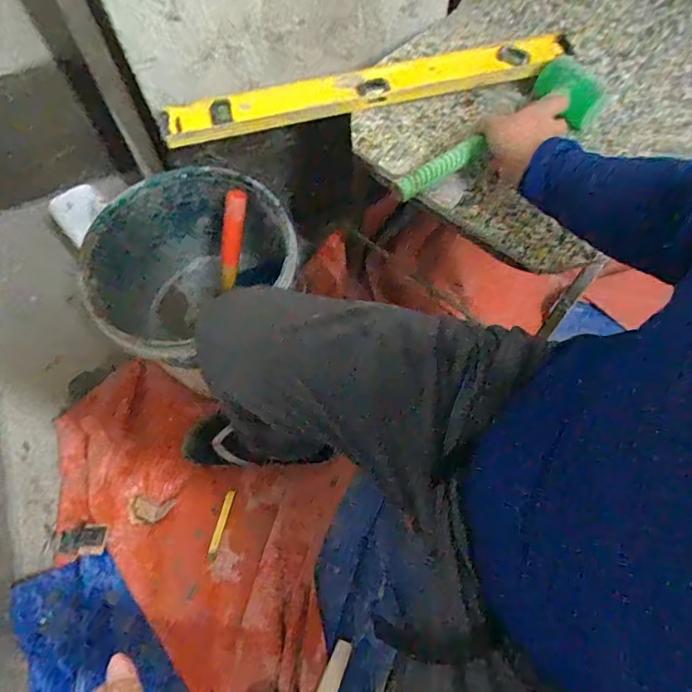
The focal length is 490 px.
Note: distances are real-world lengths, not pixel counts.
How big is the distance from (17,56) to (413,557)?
1127 mm

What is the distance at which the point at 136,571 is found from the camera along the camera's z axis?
79.0cm

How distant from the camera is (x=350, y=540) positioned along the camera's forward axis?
0.796 meters

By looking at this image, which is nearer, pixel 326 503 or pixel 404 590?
pixel 404 590

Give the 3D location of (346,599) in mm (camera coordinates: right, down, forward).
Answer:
(1, 400, 765)

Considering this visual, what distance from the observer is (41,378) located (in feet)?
3.318

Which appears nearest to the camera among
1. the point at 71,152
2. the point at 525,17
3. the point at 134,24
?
the point at 134,24

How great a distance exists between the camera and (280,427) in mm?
841

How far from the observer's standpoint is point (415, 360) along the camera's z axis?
0.753 metres

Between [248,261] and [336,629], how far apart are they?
0.657 m

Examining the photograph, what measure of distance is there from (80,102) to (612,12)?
97.2cm

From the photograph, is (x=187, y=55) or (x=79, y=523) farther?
(x=79, y=523)

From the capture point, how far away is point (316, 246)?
0.935 meters

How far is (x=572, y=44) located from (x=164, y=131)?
0.619 metres

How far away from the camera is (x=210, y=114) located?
680 millimetres

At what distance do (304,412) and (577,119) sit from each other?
1.994ft

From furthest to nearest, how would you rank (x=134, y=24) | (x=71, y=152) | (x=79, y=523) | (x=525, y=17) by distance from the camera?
(x=71, y=152) → (x=79, y=523) → (x=525, y=17) → (x=134, y=24)

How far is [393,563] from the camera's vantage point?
0.753 meters

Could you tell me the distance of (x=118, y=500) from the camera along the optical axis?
82.1 centimetres

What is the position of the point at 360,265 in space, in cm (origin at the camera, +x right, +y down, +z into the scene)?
(2.9, -15.9, 96.2)

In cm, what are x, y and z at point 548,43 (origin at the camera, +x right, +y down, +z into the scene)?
(29.7, -44.5, 71.4)

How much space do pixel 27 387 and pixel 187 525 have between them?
0.471 meters

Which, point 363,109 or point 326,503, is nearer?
point 363,109
